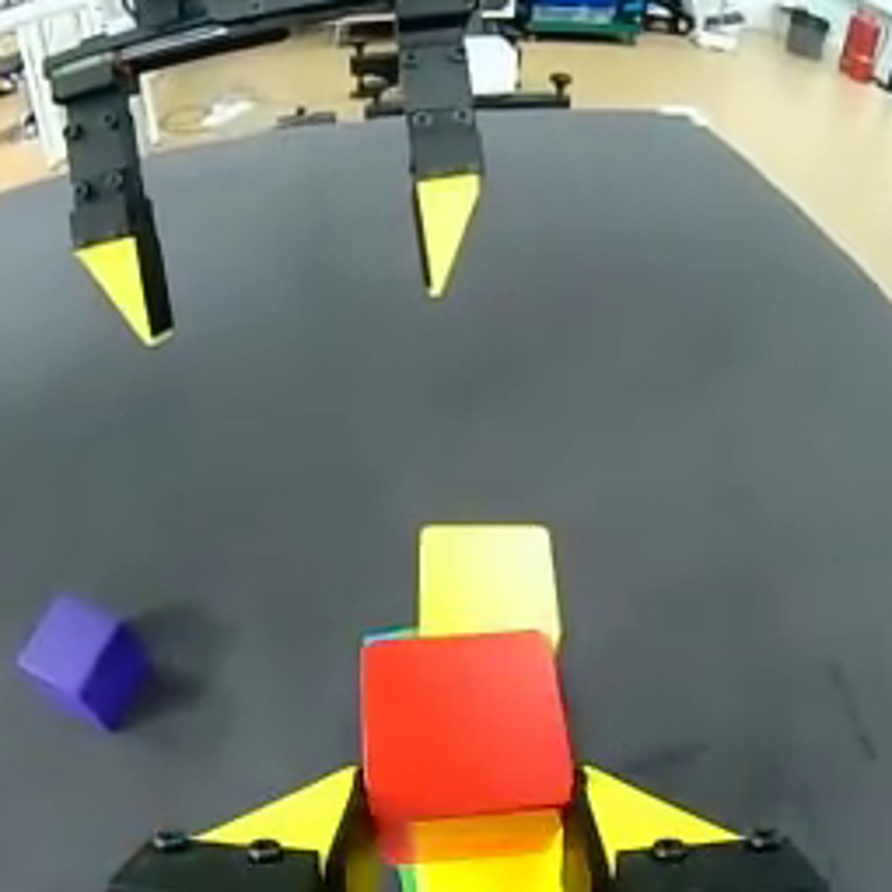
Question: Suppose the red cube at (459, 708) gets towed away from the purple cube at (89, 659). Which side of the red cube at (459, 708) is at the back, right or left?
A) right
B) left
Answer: B) left

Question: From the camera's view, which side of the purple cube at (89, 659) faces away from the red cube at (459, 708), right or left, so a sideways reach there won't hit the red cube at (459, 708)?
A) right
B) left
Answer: B) left

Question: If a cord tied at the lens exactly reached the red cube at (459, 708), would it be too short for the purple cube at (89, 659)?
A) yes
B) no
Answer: A) yes

